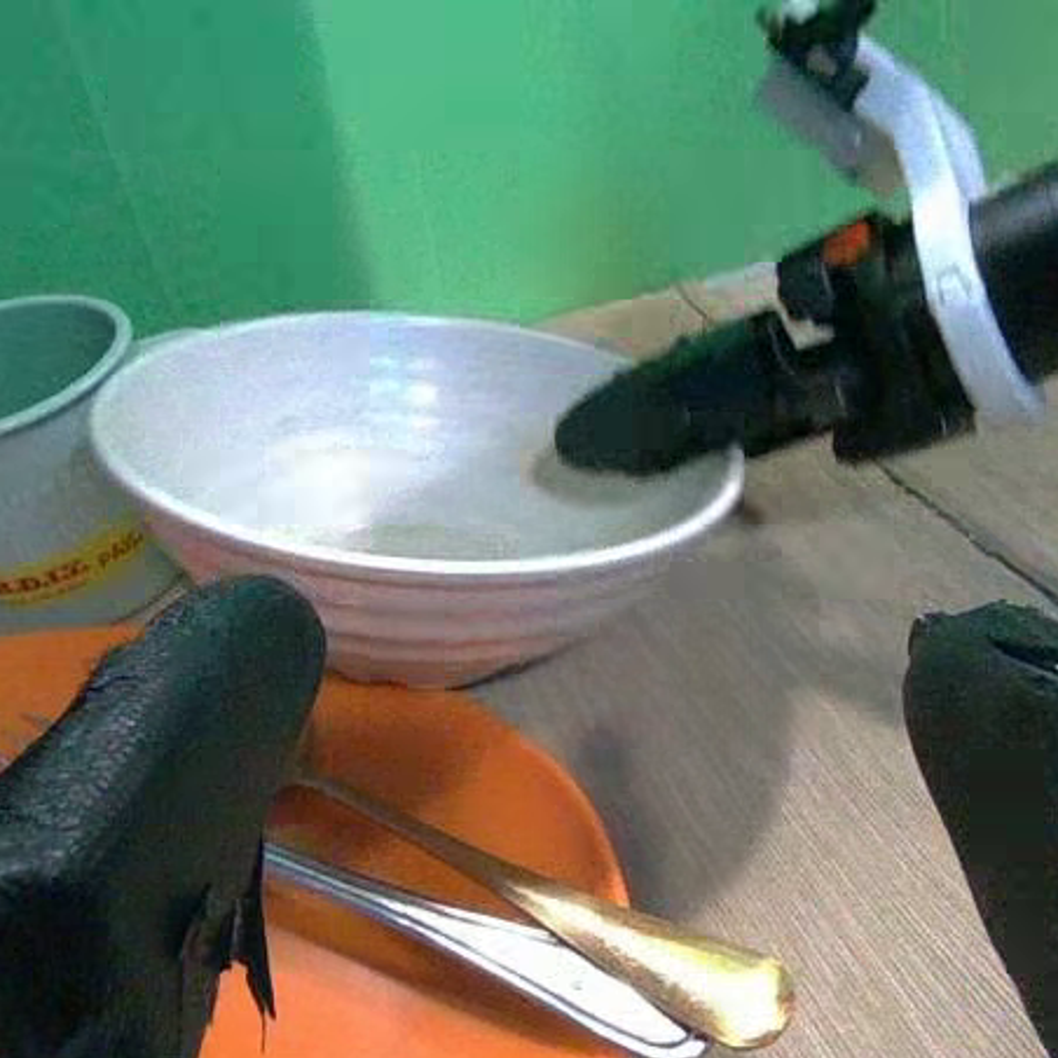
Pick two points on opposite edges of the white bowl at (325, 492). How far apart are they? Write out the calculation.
Actual size ~ 13.3 cm
Edge pixels: (113, 475), (712, 525)
Apparent size = sqrt((712 - 113)**2 + (525 - 475)**2) = 601 px
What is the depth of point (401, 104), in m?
0.344
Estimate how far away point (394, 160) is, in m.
0.355
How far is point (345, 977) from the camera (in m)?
0.217
